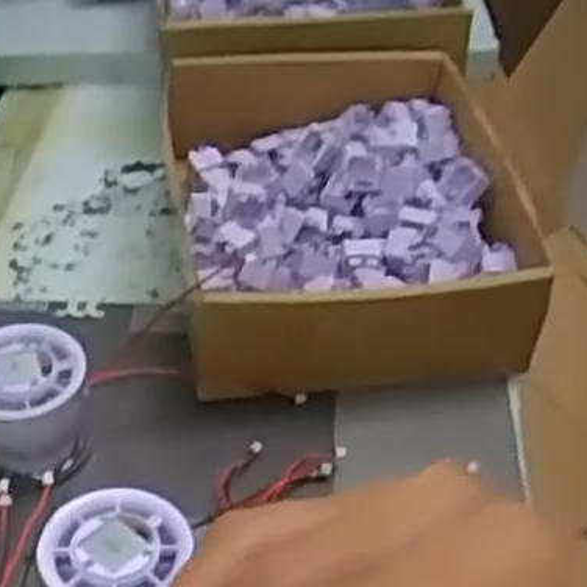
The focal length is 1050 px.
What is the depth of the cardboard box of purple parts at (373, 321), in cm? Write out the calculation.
Edge pixels: (176, 205), (533, 205)
Real span ≈ 19.7 cm
Span in the image = 533 − 176 = 357 px
Distance = focal length × real span ÷ span in the image = 1050 × 19.7 ÷ 357 = 57.9 cm
